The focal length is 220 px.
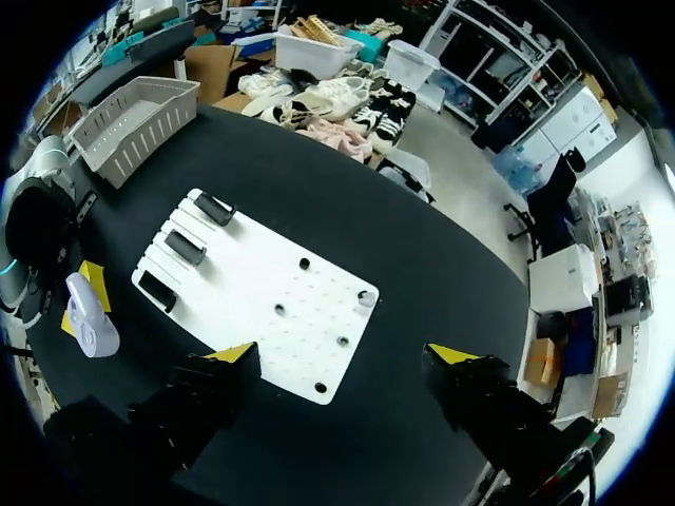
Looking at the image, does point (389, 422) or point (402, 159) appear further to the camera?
point (402, 159)

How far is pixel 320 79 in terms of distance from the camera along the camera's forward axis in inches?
31.93

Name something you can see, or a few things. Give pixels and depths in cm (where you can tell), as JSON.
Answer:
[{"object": "board", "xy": [264, 317], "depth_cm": 23.3}, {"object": "basket", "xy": [136, 115]}]

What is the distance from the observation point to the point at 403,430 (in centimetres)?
23.4

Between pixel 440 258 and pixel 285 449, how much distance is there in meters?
0.355

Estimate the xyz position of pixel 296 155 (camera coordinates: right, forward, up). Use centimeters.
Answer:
(-7.4, 32.6, 17.8)

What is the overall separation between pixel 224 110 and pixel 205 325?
412 mm

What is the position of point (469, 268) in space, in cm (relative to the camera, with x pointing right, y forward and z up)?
(22.7, 35.1, -0.6)

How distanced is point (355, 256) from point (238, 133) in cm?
30.1

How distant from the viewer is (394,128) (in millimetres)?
691

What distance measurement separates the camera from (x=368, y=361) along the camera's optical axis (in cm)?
25.5

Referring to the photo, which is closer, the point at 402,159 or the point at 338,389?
the point at 338,389

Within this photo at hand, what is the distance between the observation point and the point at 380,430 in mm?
228

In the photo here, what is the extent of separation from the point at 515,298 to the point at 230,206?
55.8cm

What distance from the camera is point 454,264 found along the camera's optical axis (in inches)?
13.45

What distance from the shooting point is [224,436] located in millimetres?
177

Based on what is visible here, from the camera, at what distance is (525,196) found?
2.015 metres

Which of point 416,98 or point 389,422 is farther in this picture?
point 416,98
